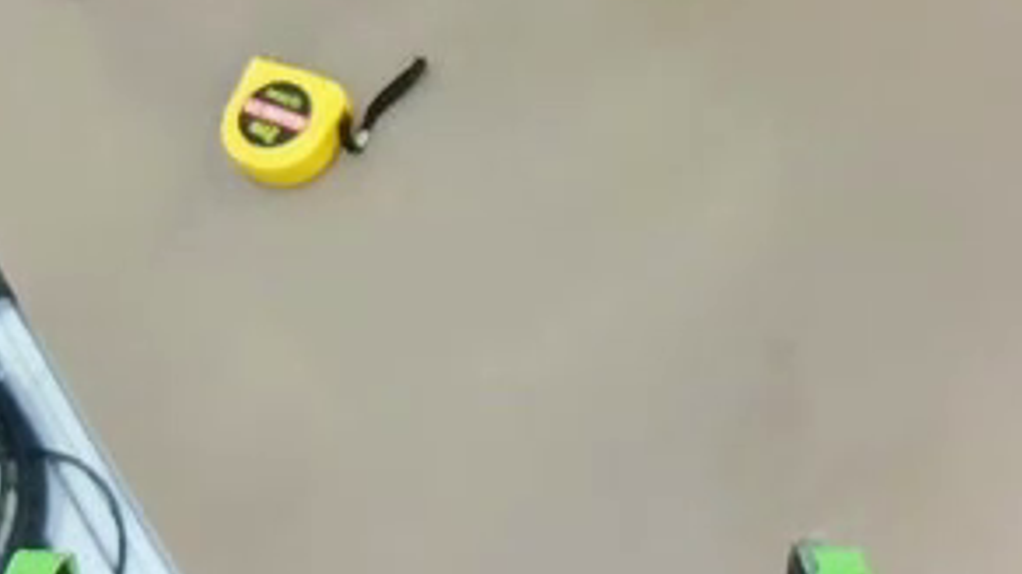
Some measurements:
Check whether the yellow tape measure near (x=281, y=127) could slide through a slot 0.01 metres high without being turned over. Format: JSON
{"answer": false}
